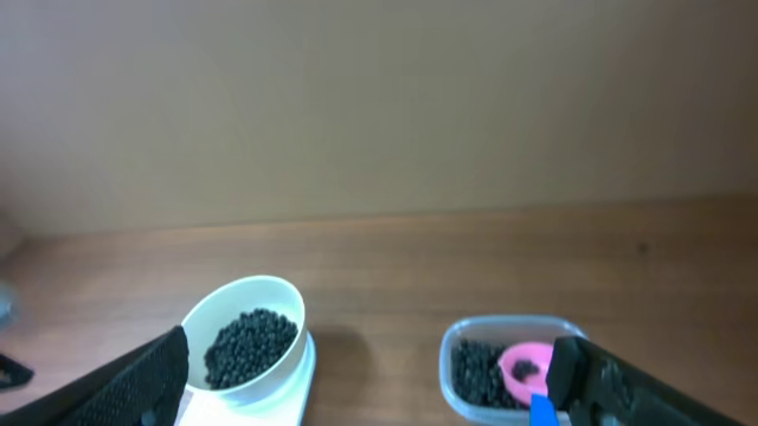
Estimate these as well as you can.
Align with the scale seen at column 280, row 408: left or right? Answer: left
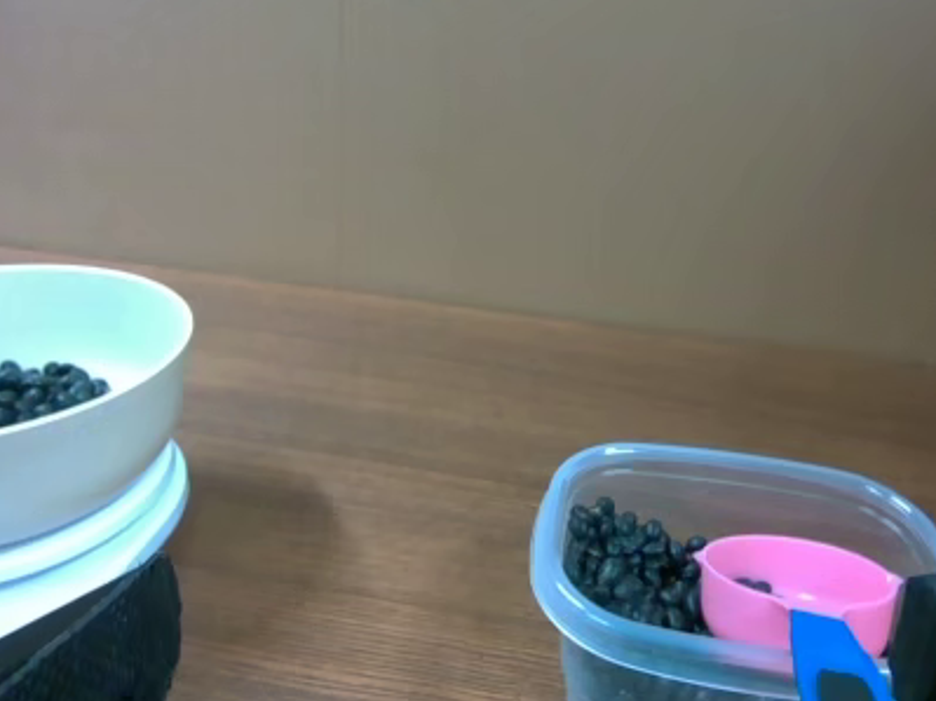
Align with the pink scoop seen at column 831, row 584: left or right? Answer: right
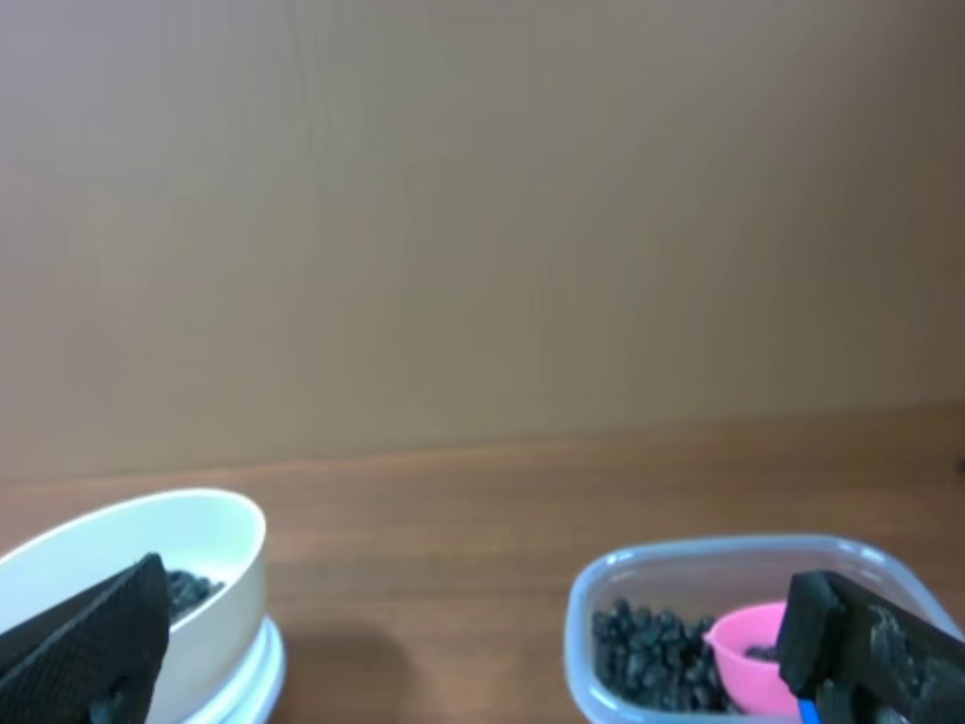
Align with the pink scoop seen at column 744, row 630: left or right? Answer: right
